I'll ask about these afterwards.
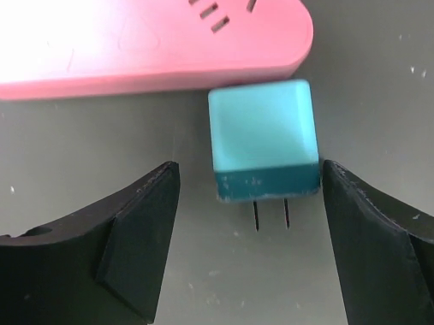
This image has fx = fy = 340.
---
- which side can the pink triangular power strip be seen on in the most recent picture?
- Left.
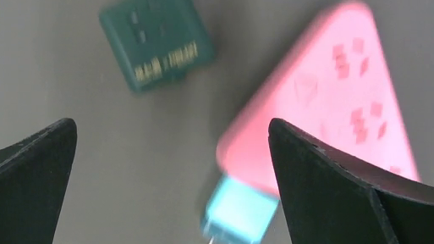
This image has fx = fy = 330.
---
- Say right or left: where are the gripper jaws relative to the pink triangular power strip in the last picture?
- Left.
